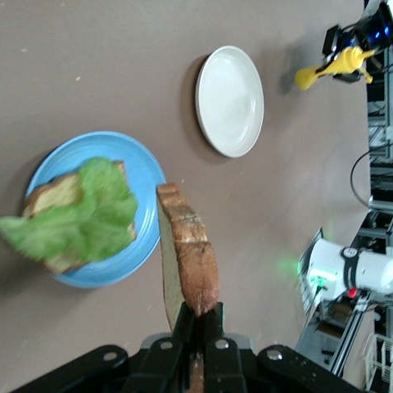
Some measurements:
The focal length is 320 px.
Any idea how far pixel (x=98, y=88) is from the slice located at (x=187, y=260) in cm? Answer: 35
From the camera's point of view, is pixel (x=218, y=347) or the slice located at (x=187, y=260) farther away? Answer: slice located at (x=187, y=260)
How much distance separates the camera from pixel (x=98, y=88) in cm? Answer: 42
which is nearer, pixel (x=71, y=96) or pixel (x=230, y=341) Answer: pixel (x=230, y=341)
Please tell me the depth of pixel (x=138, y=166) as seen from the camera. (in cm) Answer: 46
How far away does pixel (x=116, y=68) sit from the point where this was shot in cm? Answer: 44
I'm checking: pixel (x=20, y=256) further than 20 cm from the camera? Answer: yes
